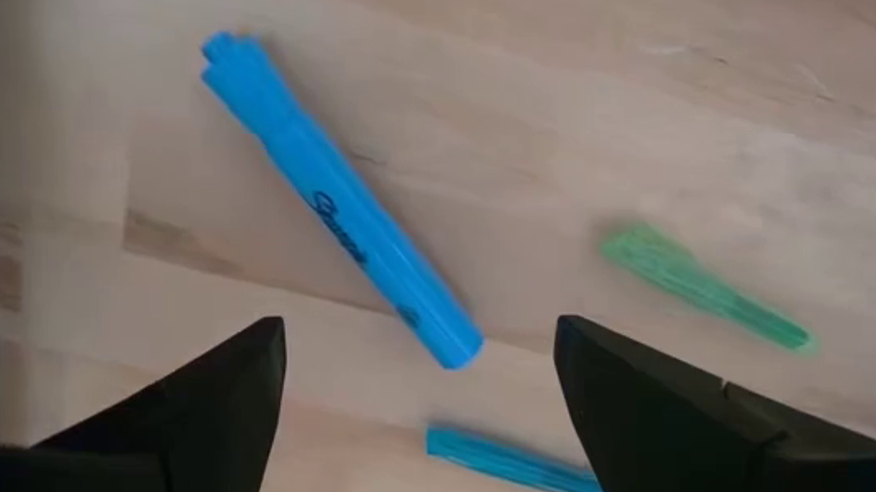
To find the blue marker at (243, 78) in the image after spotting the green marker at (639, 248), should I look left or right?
Left.
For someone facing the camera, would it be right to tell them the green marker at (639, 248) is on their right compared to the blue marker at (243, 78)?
No.
